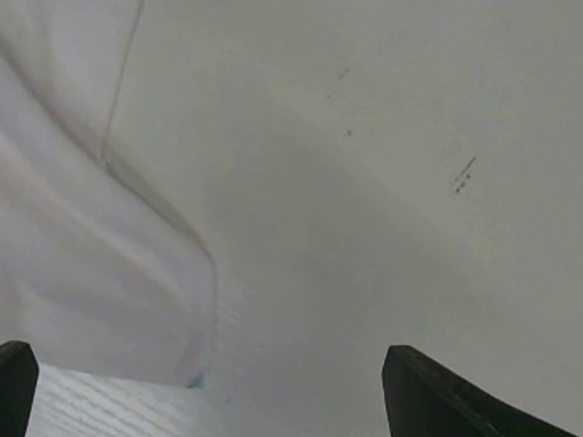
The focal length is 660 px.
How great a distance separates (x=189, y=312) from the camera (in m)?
0.259

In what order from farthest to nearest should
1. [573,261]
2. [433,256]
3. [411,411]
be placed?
1. [573,261]
2. [433,256]
3. [411,411]

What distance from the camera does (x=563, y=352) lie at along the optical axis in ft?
1.093

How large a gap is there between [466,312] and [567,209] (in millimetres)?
65

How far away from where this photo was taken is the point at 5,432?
4.88 inches

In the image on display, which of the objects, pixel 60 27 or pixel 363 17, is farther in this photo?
pixel 363 17

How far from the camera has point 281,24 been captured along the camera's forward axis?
24.5cm

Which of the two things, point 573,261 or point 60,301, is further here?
point 573,261

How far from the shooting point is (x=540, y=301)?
0.319 m

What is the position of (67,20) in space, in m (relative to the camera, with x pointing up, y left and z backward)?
(0.066, 0.075, -0.219)

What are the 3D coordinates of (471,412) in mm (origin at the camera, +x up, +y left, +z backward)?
(-30, -28, -101)

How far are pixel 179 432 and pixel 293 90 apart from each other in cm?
14.9

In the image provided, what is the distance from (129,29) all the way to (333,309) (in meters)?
0.139

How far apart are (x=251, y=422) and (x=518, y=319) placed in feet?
0.447

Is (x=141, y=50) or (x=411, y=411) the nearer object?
(x=411, y=411)

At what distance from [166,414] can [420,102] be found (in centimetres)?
16.5

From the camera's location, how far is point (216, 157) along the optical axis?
0.248 metres

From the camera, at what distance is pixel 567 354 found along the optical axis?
1.096ft

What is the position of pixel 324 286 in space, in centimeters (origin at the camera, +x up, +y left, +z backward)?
(-2.9, -1.4, -27.8)

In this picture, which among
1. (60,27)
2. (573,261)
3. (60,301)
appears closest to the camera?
(60,27)

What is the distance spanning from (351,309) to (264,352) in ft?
0.138

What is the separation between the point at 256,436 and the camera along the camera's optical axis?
286mm

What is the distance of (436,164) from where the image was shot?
0.922 feet
